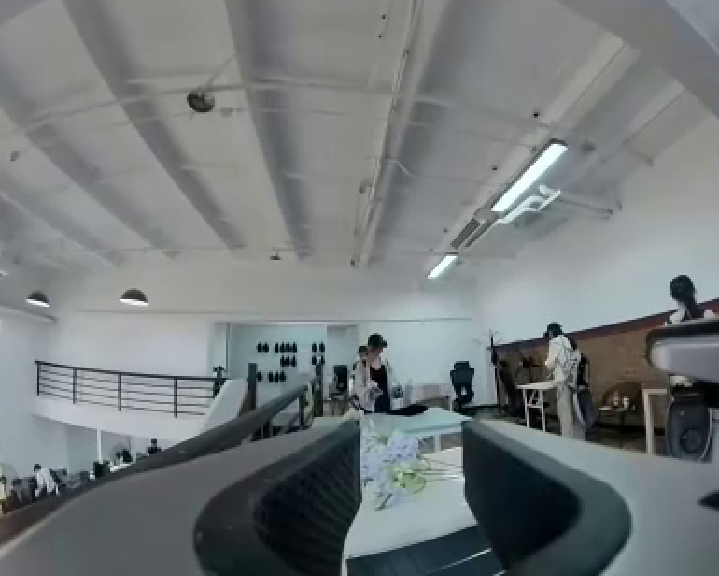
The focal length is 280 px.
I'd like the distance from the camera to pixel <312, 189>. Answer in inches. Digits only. 159.5
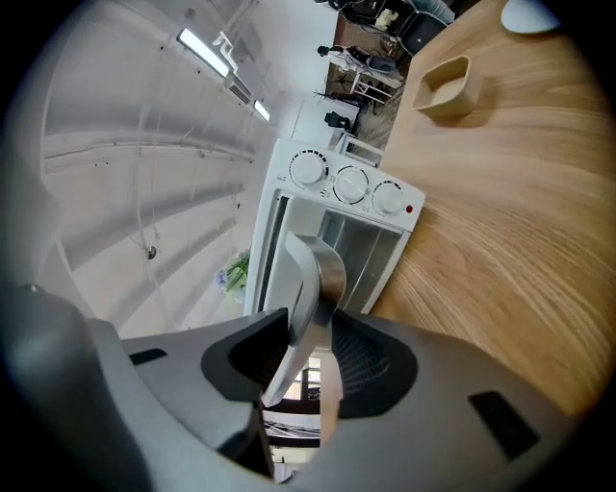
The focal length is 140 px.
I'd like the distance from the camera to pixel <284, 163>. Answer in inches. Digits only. 7.4
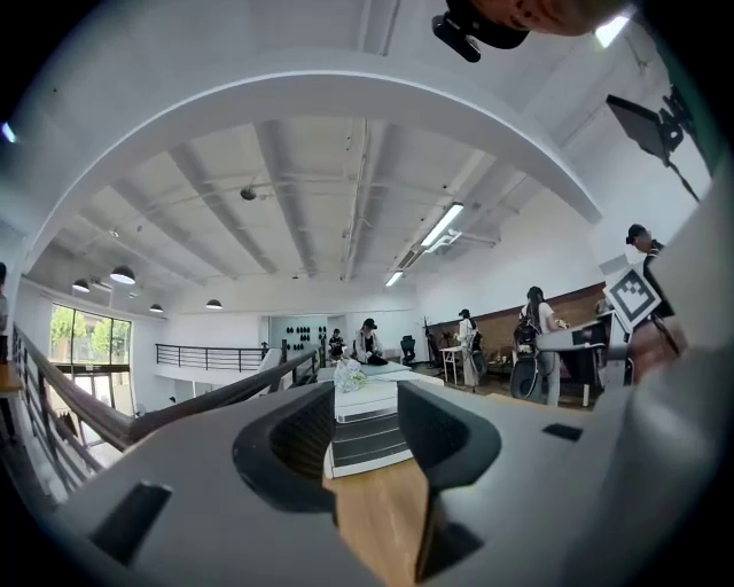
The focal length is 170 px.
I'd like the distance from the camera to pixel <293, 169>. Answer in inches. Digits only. 86.3
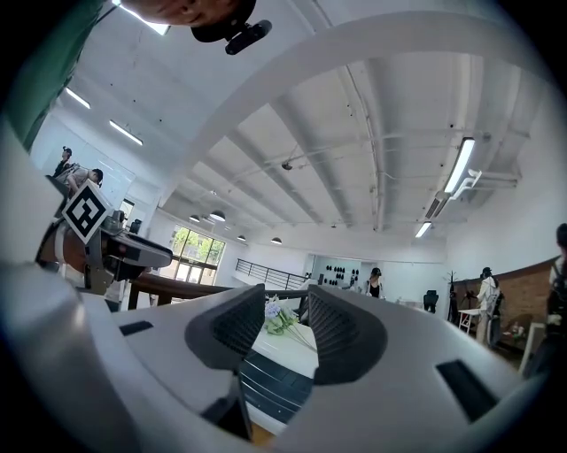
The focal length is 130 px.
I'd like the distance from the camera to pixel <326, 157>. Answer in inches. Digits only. 110.5
